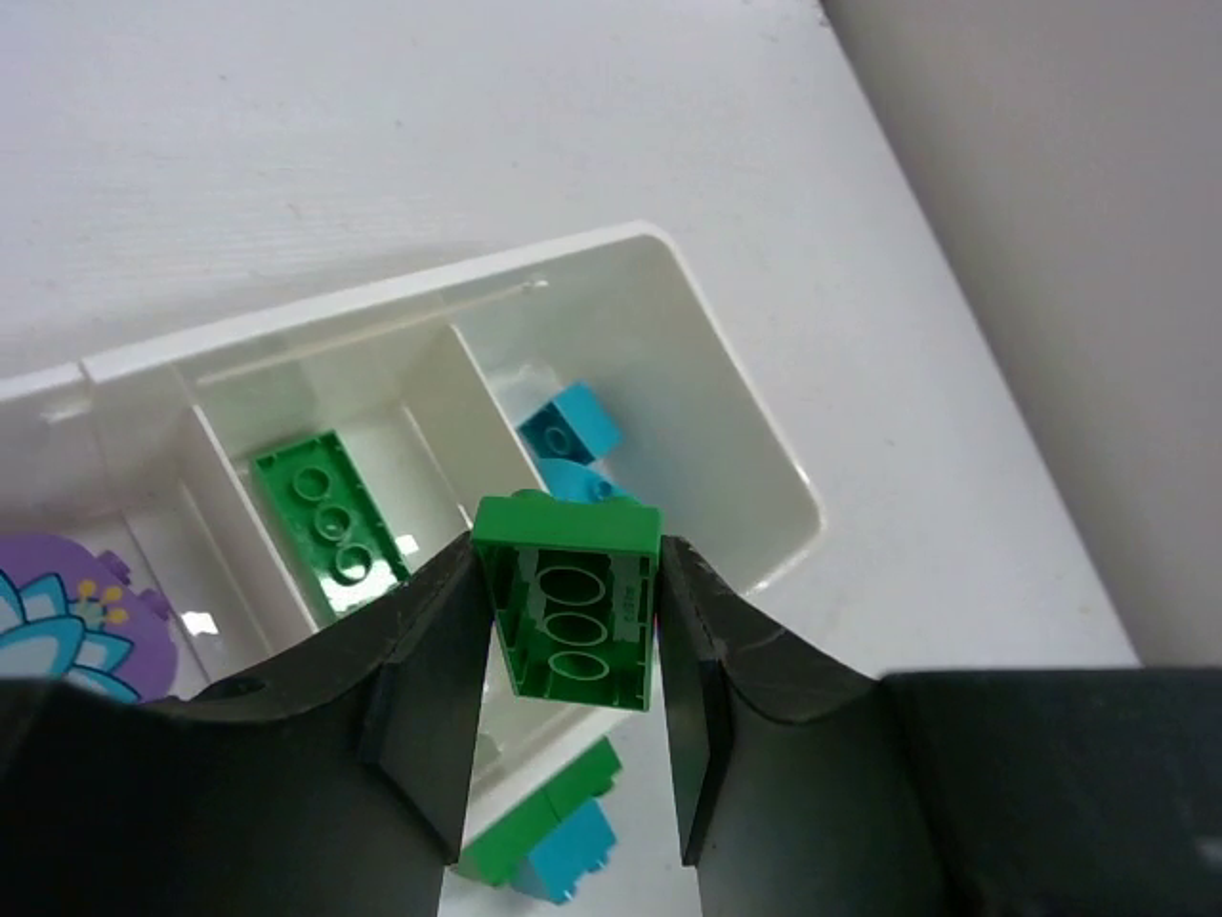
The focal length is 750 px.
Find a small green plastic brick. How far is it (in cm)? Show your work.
Position in the image: (333, 526)
Edges: (289, 541), (375, 504)
Size in pixels = √((375 - 289)² + (541 - 504)²) = 94 px
True size ≈ 3.2 cm
Depth = focal length · true size / size in pixels = 750 · 3.2 / 94 = 25.5 cm
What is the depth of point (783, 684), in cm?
7.5
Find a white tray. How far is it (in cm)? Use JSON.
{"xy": [128, 444], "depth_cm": 20.3}
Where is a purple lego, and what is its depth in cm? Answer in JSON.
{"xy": [73, 625], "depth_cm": 20.0}
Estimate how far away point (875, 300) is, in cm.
52.8
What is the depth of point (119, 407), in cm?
18.4
